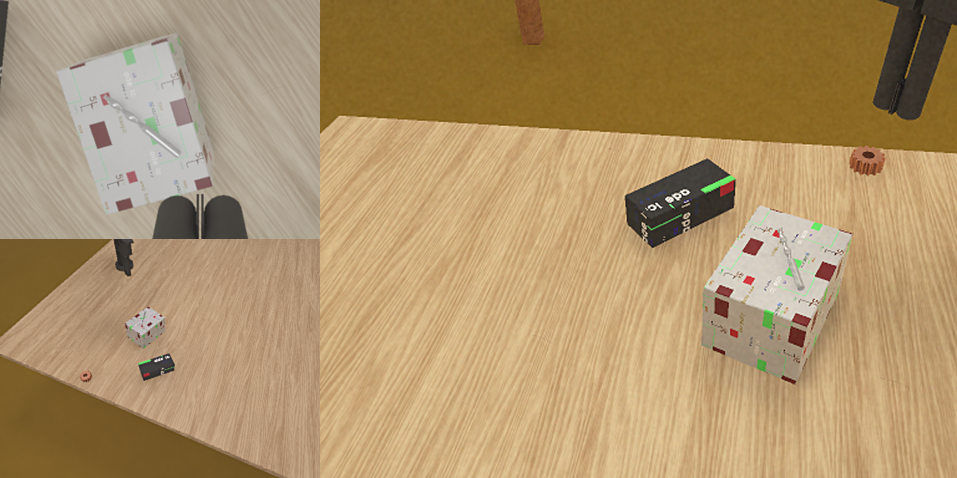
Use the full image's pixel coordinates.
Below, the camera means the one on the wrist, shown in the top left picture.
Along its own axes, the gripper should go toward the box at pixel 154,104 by 3.3 cm to the left and 0.2 cm up.
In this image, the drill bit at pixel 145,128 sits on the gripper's left.
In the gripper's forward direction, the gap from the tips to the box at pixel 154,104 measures 15.4 cm.
